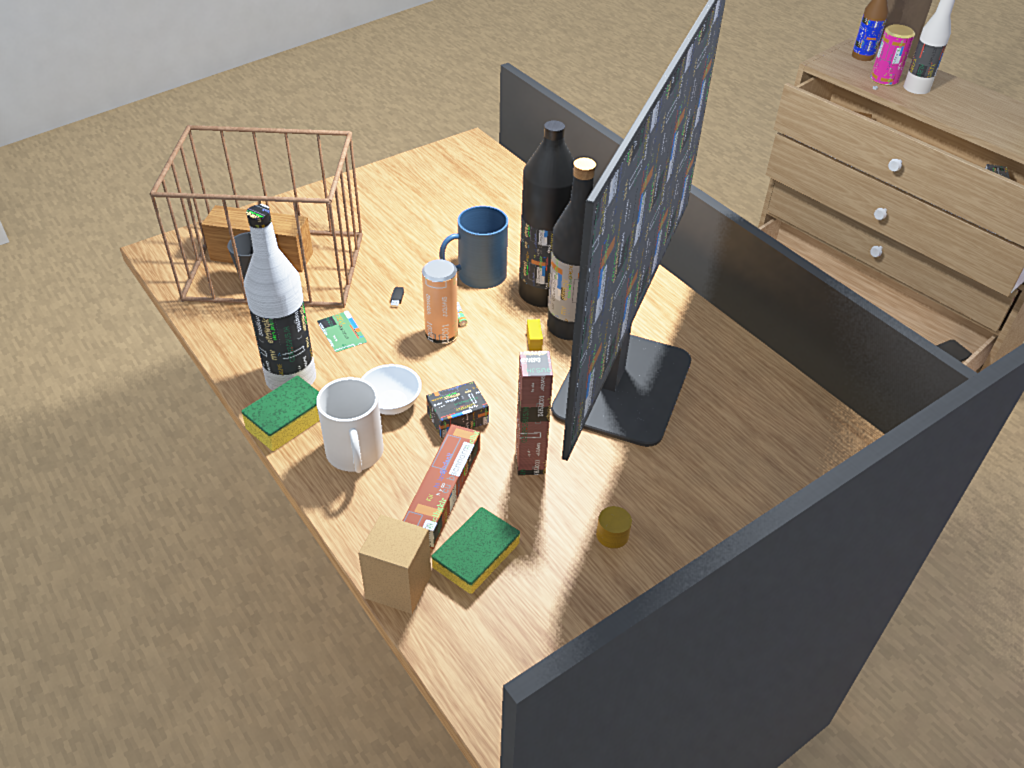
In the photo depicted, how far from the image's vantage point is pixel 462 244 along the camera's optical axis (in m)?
1.54

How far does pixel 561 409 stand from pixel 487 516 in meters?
0.24

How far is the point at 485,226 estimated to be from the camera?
1591mm

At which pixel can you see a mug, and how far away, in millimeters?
(480, 250), 1527 millimeters

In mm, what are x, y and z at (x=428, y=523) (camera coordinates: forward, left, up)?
(1182, 106, -177)

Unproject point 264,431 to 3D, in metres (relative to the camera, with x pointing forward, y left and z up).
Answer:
(1.292, 0.344, -0.066)

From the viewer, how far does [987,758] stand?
5.795ft

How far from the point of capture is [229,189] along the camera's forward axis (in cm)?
306.9

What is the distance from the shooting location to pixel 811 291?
1461 mm

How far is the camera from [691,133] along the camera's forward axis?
1331mm

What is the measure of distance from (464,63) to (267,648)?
2629 millimetres

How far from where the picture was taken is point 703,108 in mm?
1376

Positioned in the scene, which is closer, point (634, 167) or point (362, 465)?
point (634, 167)

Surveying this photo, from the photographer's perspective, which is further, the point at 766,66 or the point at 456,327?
the point at 766,66

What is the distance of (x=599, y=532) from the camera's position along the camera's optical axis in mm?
1207

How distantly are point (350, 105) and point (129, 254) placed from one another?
2.03m

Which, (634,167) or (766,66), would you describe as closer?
(634,167)

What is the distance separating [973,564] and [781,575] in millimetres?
1320

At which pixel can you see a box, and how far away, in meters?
(395, 563), 1.070 meters
